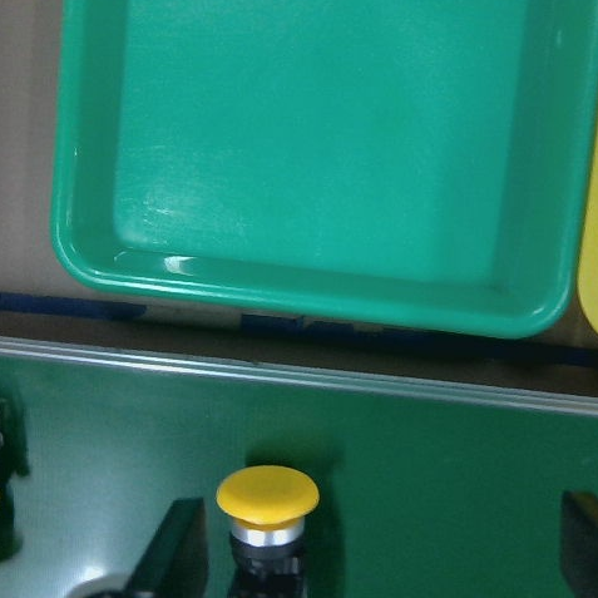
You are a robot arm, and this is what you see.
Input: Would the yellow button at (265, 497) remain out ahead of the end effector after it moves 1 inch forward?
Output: yes
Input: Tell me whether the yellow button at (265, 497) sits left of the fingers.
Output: yes
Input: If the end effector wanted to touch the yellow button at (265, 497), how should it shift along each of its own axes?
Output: 4.0 cm left; 2.4 cm down; 6.2 cm forward
